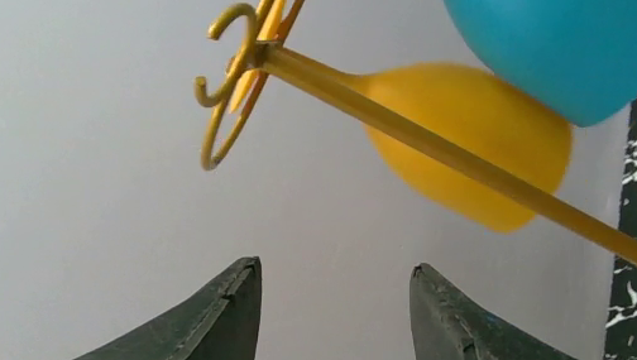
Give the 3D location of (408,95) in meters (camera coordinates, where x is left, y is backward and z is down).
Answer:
(-0.045, -0.269, -0.041)

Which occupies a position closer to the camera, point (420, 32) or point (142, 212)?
point (142, 212)

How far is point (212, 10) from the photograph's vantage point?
434mm

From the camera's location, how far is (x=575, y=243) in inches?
18.22

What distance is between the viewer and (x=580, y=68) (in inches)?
9.56

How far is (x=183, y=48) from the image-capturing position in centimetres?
41.5

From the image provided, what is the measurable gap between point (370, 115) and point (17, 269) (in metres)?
0.240

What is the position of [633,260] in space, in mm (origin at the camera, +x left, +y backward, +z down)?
(-147, -244, 37)

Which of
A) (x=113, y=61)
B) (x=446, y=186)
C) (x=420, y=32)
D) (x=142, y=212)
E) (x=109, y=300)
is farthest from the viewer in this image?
(x=420, y=32)

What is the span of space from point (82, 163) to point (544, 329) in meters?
0.363

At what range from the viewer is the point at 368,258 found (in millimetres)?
399

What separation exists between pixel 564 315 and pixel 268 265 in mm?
247

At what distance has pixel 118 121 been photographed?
0.381 m

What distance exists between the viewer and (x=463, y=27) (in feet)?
0.871

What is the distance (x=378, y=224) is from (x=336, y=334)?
8.9 centimetres

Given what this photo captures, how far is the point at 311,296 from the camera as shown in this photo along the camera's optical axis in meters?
0.376

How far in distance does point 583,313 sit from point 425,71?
283 millimetres

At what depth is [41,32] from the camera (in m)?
0.388

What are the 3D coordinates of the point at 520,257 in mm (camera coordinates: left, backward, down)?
(-166, -440, 63)

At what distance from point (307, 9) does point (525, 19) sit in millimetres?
252

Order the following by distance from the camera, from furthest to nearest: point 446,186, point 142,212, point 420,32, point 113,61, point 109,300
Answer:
1. point 420,32
2. point 113,61
3. point 142,212
4. point 109,300
5. point 446,186

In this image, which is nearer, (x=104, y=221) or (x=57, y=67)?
(x=104, y=221)

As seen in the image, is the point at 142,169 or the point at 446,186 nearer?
the point at 446,186
